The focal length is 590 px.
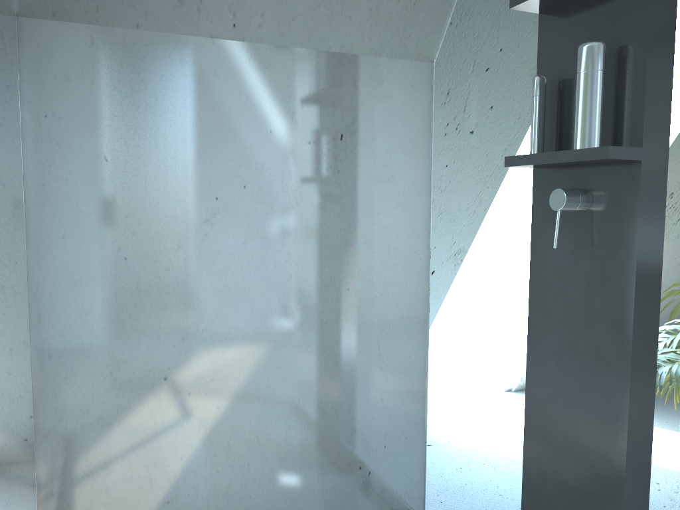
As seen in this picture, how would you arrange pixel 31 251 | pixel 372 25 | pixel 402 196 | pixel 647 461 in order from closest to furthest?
pixel 647 461 < pixel 31 251 < pixel 372 25 < pixel 402 196

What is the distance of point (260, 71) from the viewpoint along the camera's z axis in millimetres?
1422

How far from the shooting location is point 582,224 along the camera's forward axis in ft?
3.44

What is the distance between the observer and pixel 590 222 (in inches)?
40.7

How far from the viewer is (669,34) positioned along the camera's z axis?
0.93 meters

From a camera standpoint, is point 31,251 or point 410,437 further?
point 410,437

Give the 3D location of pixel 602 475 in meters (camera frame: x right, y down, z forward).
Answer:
(0.46, 0.38, 1.03)

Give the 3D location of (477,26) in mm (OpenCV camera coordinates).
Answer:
(331, -549, 1414)

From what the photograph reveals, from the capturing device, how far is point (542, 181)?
3.74 ft

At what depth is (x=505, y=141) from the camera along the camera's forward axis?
4.37 ft

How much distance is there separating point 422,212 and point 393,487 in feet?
2.57

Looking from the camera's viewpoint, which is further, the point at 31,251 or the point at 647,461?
the point at 31,251

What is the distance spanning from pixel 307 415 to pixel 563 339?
72cm

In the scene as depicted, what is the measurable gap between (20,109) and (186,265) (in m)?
0.48

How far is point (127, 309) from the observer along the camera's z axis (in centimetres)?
135

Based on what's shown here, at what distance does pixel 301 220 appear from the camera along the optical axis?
1496mm

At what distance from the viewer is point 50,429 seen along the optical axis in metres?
1.31

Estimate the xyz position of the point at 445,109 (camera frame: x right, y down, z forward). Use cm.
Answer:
(28, -38, 155)

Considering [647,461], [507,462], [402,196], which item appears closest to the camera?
[647,461]

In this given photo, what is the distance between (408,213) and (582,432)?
0.74 metres

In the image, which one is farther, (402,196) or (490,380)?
(402,196)

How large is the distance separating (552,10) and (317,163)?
2.12ft

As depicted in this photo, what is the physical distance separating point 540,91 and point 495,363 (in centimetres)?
64
